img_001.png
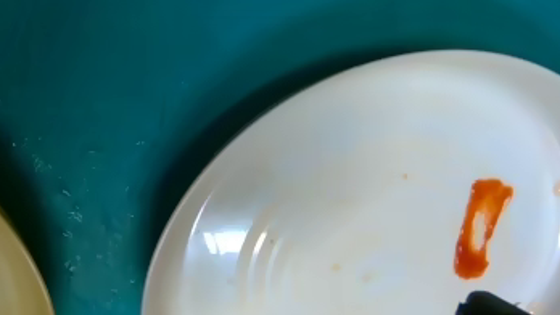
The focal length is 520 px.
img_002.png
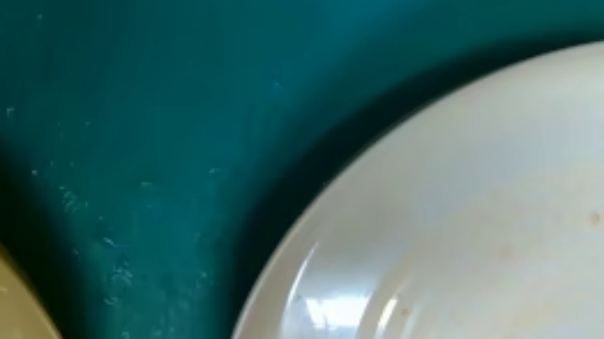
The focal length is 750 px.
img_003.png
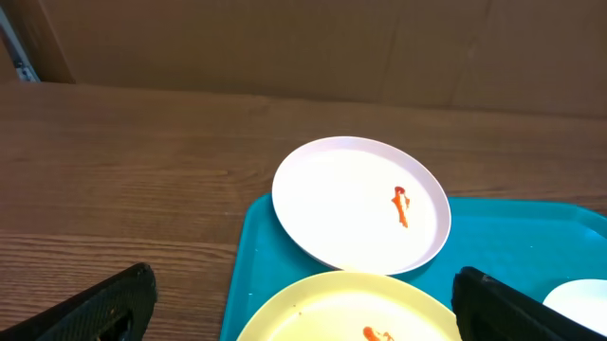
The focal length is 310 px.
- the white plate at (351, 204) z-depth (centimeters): 33.9
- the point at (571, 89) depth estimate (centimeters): 59.8
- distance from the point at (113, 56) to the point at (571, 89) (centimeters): 88.5
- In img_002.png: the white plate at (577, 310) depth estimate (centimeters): 20.1
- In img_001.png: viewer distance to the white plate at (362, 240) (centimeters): 20.7
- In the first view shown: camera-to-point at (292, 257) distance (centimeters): 20.1
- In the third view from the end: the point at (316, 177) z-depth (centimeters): 18.9
